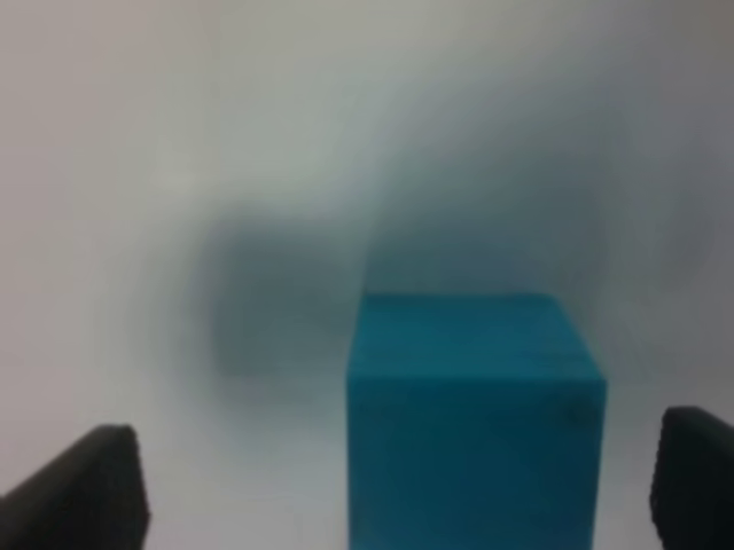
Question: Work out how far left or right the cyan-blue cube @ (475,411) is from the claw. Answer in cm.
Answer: 1.4 cm right.

